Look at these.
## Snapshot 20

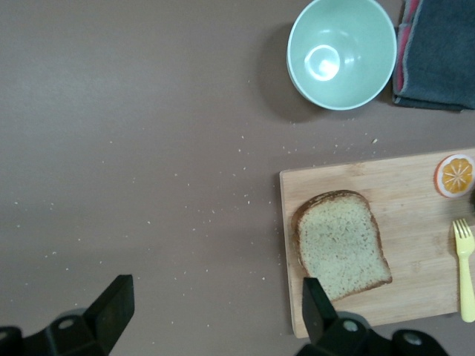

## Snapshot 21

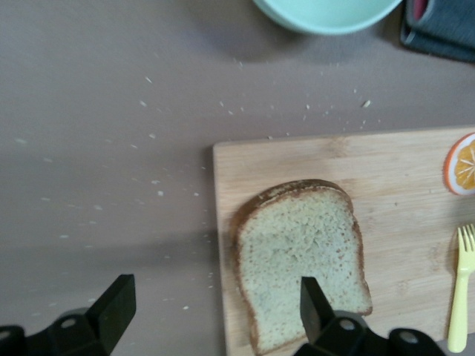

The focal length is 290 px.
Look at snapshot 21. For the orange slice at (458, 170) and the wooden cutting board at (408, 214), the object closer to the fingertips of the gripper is the wooden cutting board.
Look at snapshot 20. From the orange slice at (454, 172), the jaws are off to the left as seen in the photo.
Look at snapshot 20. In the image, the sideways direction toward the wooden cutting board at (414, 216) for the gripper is right.
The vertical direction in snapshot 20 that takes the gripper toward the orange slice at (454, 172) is up.
